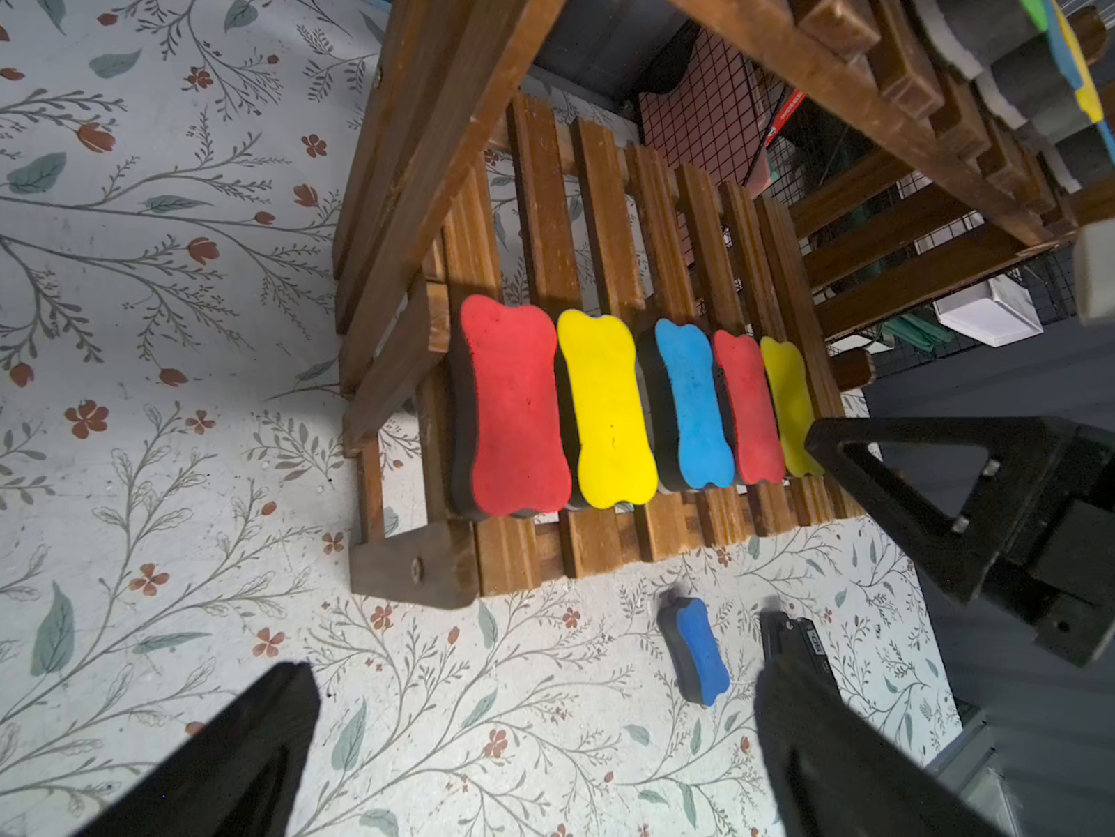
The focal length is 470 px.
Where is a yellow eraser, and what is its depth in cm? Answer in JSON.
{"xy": [614, 469], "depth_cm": 16.9}
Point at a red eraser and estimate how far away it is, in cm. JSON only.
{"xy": [759, 455], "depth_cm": 21.2}
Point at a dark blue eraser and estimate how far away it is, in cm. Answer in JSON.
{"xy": [684, 617], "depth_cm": 35.5}
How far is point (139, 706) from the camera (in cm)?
21.0
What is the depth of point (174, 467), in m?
0.24
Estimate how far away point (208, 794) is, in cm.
6.6
